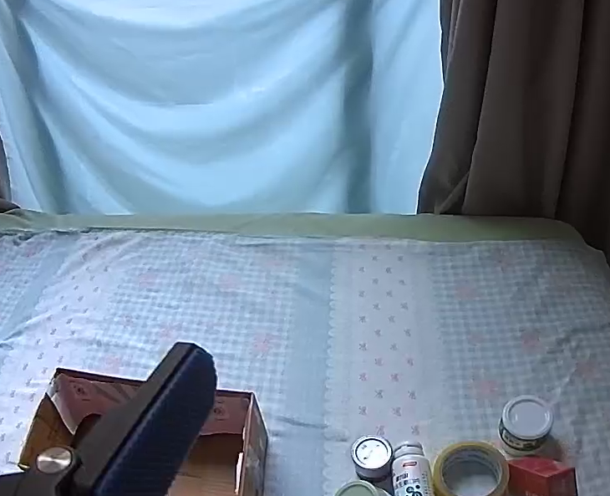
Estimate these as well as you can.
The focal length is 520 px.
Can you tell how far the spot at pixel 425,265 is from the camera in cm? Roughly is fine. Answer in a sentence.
The camera sees the spot at pixel 425,265 at a depth of 90 cm.
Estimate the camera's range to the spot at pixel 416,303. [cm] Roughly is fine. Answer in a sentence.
Relative to the camera, the spot at pixel 416,303 sits at a depth of 84 cm.
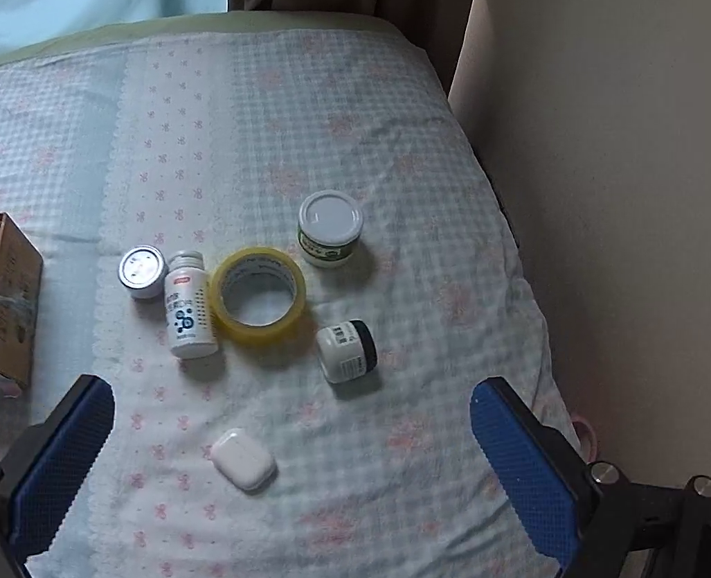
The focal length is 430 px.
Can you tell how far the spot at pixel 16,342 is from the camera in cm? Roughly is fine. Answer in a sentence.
The camera sees the spot at pixel 16,342 at a depth of 33 cm.
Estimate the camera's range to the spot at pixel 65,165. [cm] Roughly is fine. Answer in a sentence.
Relative to the camera, the spot at pixel 65,165 sits at a depth of 46 cm.
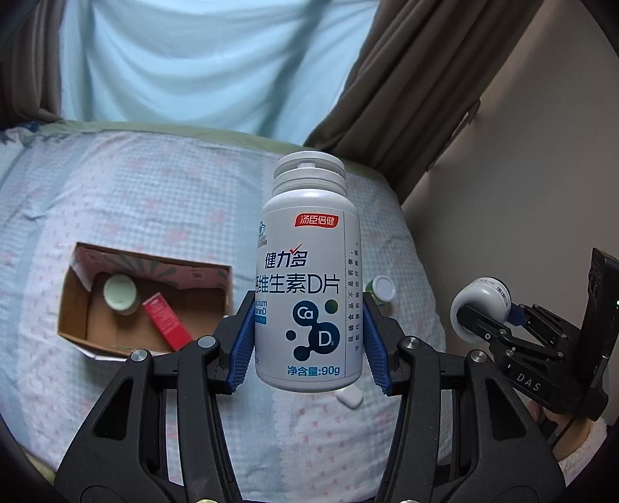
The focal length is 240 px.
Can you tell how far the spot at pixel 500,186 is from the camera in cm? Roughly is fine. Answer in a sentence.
The camera sees the spot at pixel 500,186 at a depth of 57 cm.
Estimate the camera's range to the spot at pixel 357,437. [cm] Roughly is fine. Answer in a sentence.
Relative to the camera, the spot at pixel 357,437 sits at a depth of 35 cm.
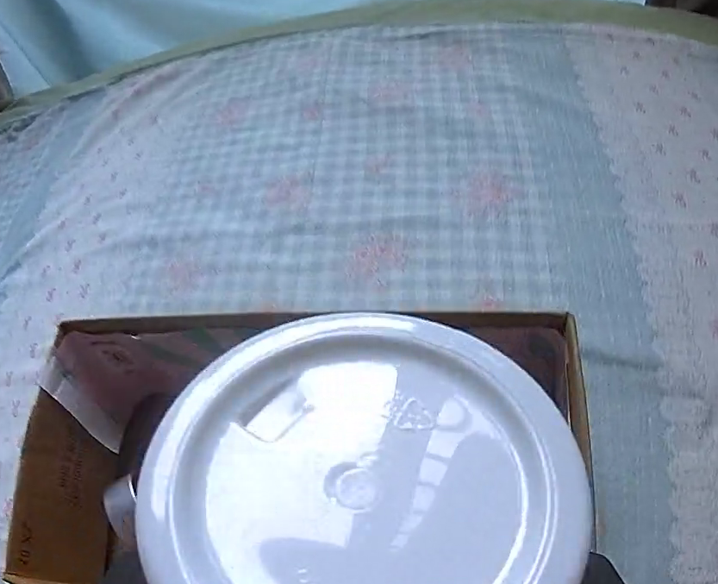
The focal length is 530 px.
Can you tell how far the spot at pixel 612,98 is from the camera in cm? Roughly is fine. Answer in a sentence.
The camera sees the spot at pixel 612,98 at a depth of 44 cm.
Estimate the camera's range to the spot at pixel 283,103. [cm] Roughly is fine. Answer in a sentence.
Relative to the camera, the spot at pixel 283,103 sits at a depth of 52 cm.
